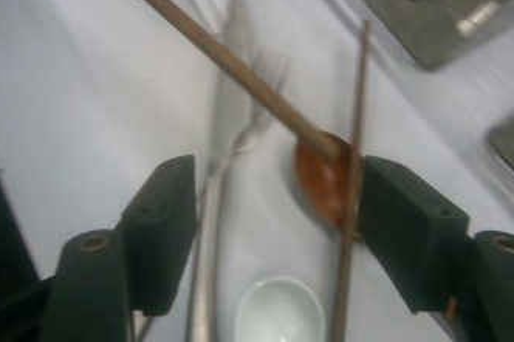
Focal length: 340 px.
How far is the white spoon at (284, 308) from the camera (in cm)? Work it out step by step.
True size ≈ 4.0 cm
Edge pixels: (237, 308), (322, 308)
Apparent size = 322 - 237 = 85 px
Distance = focal length * true size / apparent size = 340 * 4.0 / 85 = 16.0 cm
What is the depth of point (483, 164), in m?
0.203
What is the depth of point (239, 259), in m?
0.183
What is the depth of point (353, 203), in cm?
17.7
